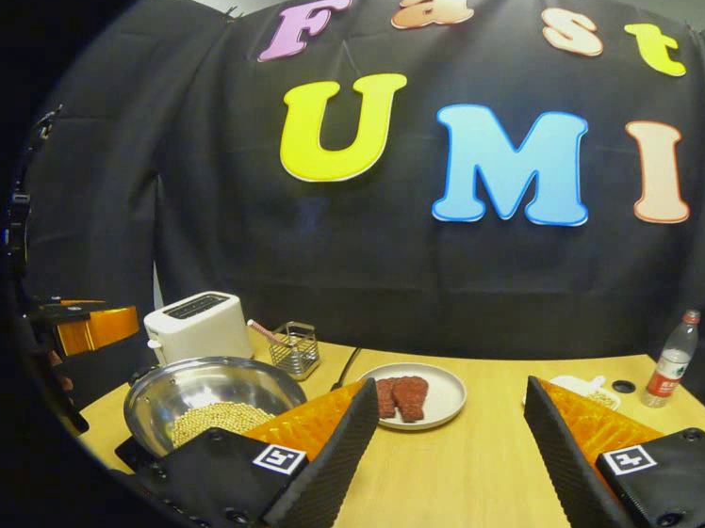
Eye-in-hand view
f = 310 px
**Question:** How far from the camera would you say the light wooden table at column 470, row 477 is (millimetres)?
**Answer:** 287 mm.

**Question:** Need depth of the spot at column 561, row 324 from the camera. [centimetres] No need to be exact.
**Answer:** 56 cm.

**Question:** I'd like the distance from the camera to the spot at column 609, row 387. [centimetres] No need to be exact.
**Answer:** 39 cm.

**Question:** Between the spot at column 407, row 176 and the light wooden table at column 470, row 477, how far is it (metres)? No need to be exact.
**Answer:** 0.65 m.

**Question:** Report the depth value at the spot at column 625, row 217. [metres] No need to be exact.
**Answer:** 0.46 m.

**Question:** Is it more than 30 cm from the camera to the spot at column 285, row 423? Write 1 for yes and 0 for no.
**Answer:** 0

